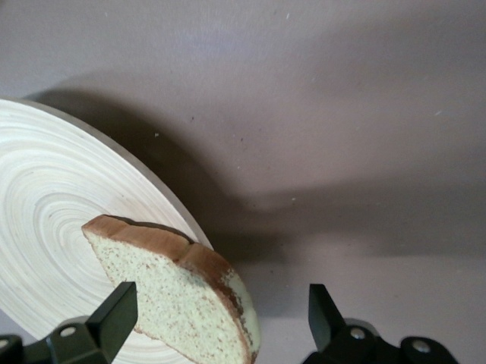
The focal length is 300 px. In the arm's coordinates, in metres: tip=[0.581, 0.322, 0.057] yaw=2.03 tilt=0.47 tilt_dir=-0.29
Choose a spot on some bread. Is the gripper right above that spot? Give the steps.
Bread: pixel (194, 301)
Spot straight below the gripper: (225, 290)
Offset right in the picture: about -0.021 m
Offset up in the picture: about -0.016 m
Picture right, in the arm's axes = (cos(yaw), sin(yaw)) = (cos(2.03), sin(2.03)) = (-0.443, 0.896)
Picture up, in the arm's axes = (-sin(yaw), cos(yaw)) = (-0.896, -0.443)
Move = offset right * picture right + offset up * picture up = -0.021 * (-0.443, 0.896) + (-0.016) * (-0.896, -0.443) = (0.024, -0.012) m
Target = tip + move = (0.581, 0.322) + (0.024, -0.012) = (0.605, 0.310) m
Length of the move = sqrt(0.024^2 + (-0.012)^2) = 0.027 m
Lined up (within 0.02 m)? 0.027 >= 0.02, so no
